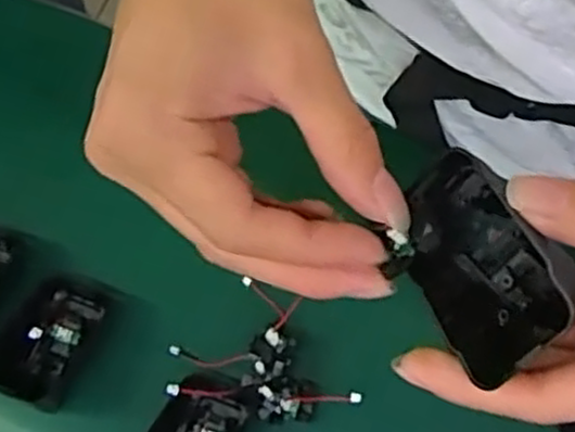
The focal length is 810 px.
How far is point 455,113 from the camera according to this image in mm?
397

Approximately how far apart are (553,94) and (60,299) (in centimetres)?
29.2

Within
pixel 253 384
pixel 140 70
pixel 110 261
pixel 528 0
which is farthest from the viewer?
pixel 110 261

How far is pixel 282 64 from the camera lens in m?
0.24

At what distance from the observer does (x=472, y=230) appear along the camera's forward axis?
0.27 m

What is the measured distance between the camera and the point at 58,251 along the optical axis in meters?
0.48

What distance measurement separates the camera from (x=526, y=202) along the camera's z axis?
9.21 inches

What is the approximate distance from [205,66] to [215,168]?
0.097ft

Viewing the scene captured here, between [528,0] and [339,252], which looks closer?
[339,252]

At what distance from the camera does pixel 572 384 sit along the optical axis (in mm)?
240

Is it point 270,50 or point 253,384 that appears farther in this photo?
point 253,384

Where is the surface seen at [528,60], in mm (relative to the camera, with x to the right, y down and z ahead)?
(96, -62, 312)

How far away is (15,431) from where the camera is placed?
0.46 metres

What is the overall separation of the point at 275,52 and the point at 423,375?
0.11 meters

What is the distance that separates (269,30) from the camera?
243mm

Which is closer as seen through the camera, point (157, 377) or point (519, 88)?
point (519, 88)

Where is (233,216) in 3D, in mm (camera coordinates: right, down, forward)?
(-15, 0, 240)

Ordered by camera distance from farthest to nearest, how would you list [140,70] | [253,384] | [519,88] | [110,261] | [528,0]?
[110,261], [253,384], [519,88], [528,0], [140,70]

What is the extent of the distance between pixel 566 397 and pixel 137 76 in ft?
0.52

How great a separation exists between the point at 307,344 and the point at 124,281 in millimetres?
112

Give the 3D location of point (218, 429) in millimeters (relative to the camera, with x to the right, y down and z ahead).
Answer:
(-35, 111, 435)

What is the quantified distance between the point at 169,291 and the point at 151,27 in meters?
0.26

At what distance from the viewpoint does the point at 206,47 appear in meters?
0.24
